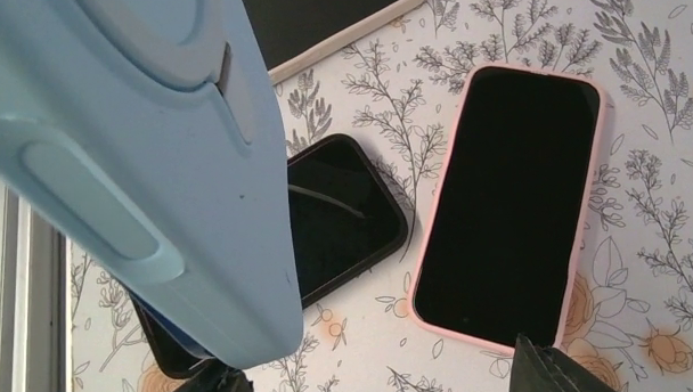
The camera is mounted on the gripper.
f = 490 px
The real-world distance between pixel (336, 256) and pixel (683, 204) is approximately 7.0 in.
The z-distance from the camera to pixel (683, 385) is 8.3 in.
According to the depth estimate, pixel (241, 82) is 4.0 in from the camera.
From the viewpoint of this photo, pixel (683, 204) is 9.2 in away.
